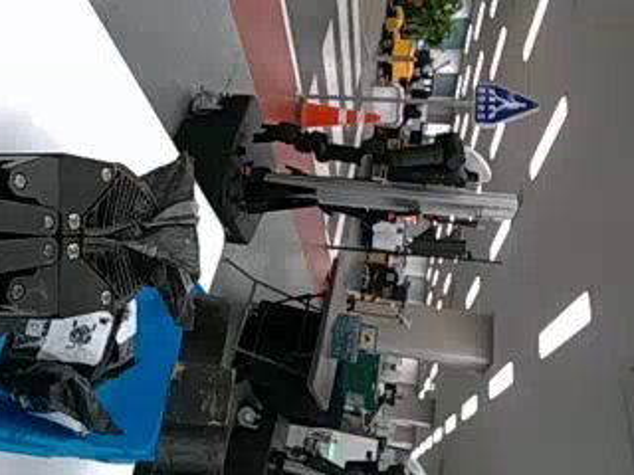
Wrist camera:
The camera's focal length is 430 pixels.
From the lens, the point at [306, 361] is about 271 cm away.
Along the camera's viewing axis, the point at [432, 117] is 1048 cm out.
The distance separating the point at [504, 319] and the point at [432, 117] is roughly 595 cm.
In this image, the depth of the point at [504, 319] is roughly 612 cm.
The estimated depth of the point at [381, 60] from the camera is 841 cm.
